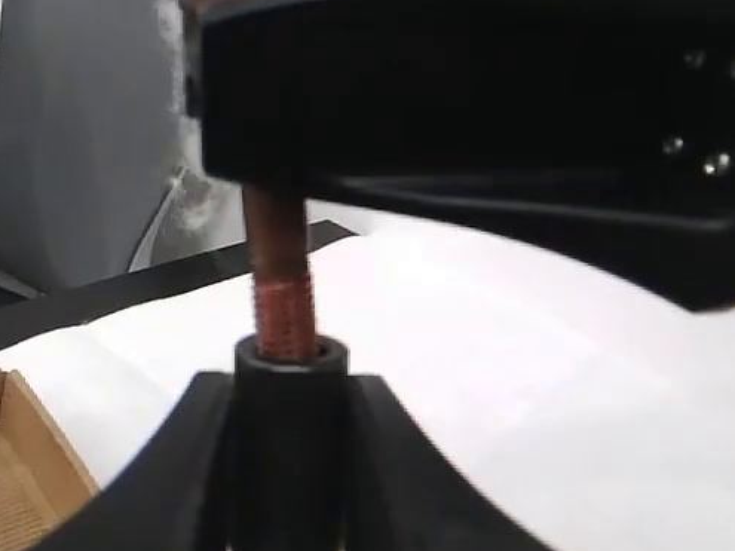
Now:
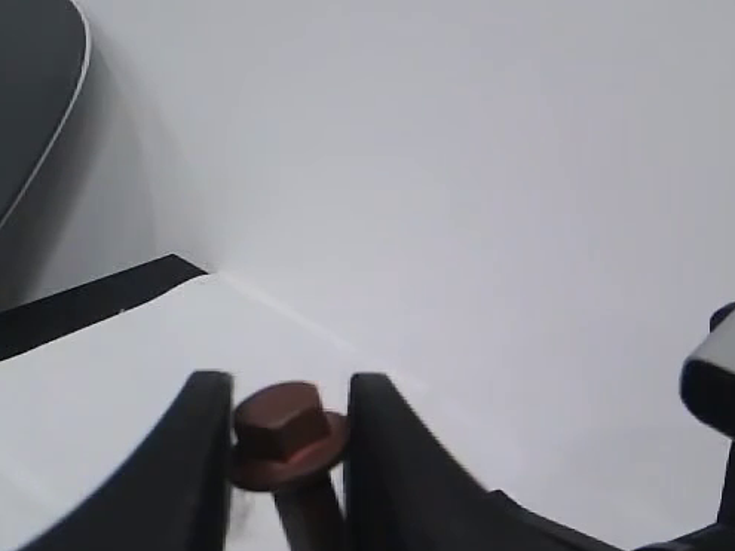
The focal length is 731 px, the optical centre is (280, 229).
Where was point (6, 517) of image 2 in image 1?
[159, 420]
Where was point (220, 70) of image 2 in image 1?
hidden
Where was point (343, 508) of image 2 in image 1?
on the gripper
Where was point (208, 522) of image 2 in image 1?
on the gripper
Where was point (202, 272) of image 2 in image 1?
[354, 234]
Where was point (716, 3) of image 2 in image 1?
out of view
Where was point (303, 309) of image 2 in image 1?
[457, 265]
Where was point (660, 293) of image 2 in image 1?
out of view
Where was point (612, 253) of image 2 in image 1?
out of view
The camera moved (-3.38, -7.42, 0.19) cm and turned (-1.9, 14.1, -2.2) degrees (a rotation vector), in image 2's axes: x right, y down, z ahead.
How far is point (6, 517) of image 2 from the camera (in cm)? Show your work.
Same point in image 1: (159, 420)
Lens distortion: small
Without the rotation = (159, 420) rotated by (1.9, -14.1, 2.2) degrees = (-43, 399)
Disparity in y = 399 − 517 = -118 px
Pixels from centre = 399 − 229 = 170 px
Depth = (focal length × move down − pixels from centre × move ahead) ÷ disparity = (731 × (-7.42) − 170 × 0.19) ÷ (-118) = (-5424.02 − 32.3) ÷ (-118) = -5456.32 ÷ (-118) = 46.2 cm
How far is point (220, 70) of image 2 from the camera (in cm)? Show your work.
Same point in image 1: hidden, so can't triangulate
Estimated depth ≈ 81.0 cm
